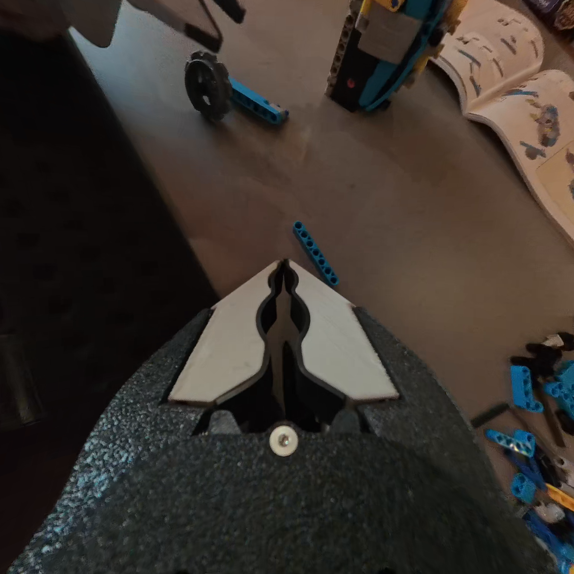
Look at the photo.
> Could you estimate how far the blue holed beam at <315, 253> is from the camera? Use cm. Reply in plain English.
That's 18.3 cm.
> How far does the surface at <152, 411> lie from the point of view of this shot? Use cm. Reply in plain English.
Roughly 6.1 cm.
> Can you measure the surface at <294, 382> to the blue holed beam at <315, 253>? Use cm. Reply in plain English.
The distance is about 9.3 cm.
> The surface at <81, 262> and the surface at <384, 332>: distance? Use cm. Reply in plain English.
It comes to 16.3 cm.
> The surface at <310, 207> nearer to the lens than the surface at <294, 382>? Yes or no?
No.
